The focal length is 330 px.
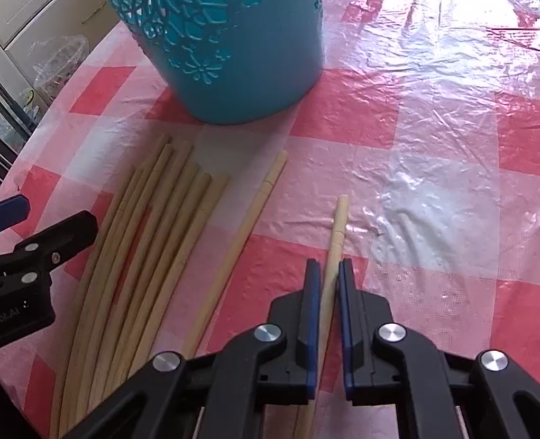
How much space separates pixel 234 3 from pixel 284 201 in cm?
9.1

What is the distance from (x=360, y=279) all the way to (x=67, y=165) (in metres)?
0.219

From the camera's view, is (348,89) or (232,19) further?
(348,89)

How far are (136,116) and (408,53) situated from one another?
0.625ft

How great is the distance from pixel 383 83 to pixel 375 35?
5.2cm

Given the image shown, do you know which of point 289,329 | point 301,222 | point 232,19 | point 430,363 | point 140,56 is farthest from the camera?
point 140,56

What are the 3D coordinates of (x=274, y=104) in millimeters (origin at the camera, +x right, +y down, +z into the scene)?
(1, -63, 172)

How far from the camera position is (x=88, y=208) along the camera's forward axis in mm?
185

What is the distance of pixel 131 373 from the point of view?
13.3 centimetres

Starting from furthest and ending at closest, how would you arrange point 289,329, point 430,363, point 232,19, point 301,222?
point 301,222 → point 232,19 → point 289,329 → point 430,363

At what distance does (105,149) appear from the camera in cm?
20.6

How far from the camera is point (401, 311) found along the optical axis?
4.53 inches

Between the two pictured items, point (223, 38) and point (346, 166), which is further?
point (346, 166)

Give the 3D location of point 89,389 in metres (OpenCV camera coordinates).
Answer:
(-0.097, 0.087, 0.132)

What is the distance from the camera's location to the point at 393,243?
0.128 metres

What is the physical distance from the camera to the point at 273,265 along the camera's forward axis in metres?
0.139

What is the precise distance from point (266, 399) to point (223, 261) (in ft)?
0.268

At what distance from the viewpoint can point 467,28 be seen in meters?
0.170

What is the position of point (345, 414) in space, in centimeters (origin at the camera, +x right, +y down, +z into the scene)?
(2.4, 7.4, 10.4)

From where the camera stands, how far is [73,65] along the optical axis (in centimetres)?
74.7

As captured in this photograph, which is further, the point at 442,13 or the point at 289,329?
the point at 442,13

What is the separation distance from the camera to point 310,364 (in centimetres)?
7.5

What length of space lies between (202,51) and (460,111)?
136 millimetres
